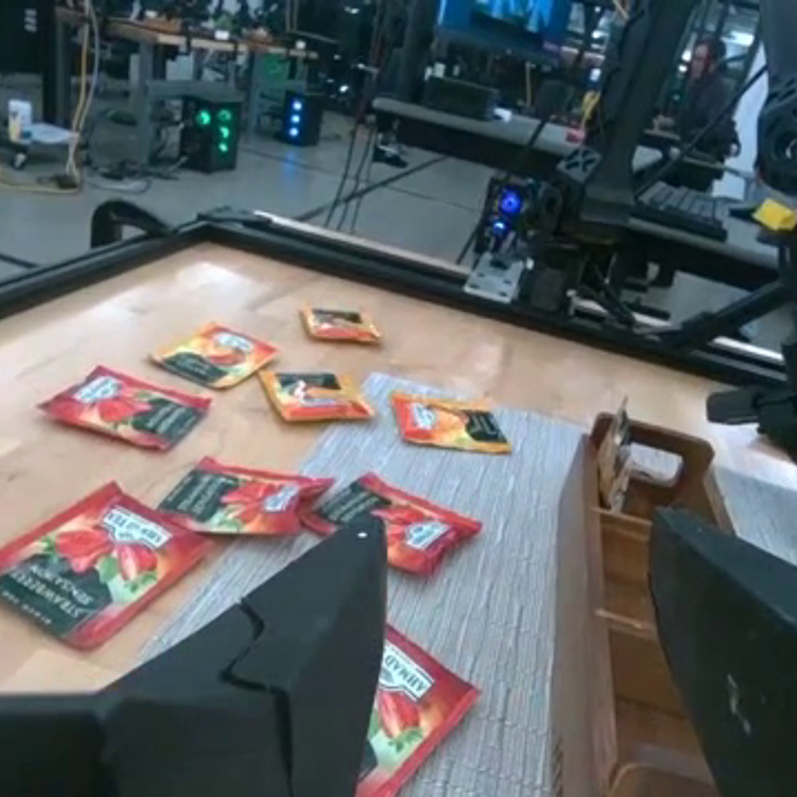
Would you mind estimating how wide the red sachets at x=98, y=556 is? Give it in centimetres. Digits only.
7.1

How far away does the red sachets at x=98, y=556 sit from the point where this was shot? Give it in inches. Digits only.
11.9

